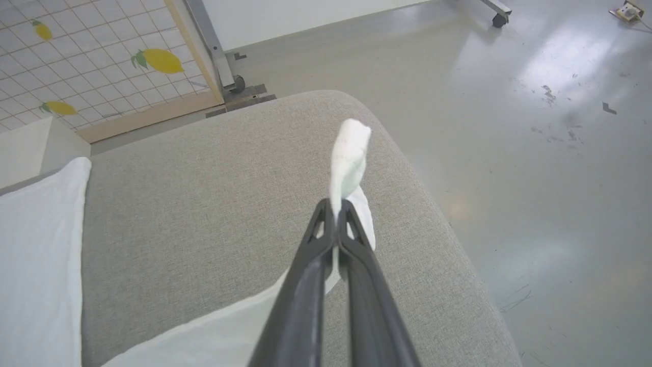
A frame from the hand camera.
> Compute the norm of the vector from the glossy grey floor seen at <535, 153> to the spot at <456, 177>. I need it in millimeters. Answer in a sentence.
Between the glossy grey floor seen at <535, 153> and the spot at <456, 177>, the distance is 295 mm.
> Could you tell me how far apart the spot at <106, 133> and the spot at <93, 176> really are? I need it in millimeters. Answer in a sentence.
The spot at <106, 133> and the spot at <93, 176> sit about 666 mm from each other.
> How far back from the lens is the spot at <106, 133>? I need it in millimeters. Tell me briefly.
The spot at <106, 133> is at a depth of 826 mm.
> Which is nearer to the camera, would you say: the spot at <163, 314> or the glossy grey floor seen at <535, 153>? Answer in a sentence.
Of the two, the spot at <163, 314> and the glossy grey floor seen at <535, 153>, the one nearest the camera is the spot at <163, 314>.
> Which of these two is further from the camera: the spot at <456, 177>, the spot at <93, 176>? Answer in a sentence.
Comparing the spot at <93, 176> and the spot at <456, 177>, the more distant object is the spot at <456, 177>.
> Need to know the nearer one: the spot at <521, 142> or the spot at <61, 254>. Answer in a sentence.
Between the spot at <521, 142> and the spot at <61, 254>, the one closer to the camera is the spot at <61, 254>.
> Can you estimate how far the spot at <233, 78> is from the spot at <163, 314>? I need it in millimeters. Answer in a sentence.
The direct distance between the spot at <163, 314> and the spot at <233, 78> works out to 809 mm.
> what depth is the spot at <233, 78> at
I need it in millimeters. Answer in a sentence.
From where the picture was taken, the spot at <233, 78> is about 865 mm away.
